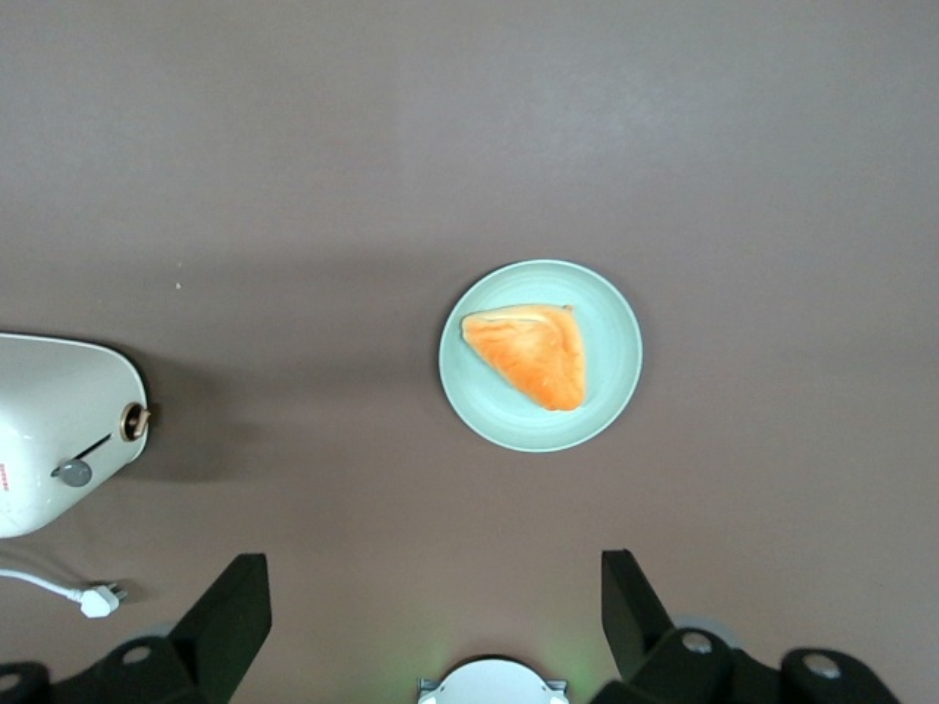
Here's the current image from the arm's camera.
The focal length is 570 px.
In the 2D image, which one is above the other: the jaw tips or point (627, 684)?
the jaw tips
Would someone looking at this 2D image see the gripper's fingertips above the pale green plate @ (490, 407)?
no
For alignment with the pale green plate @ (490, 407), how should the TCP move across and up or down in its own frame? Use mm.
right by 23, down by 57
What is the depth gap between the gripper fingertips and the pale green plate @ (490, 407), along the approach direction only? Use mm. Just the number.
426
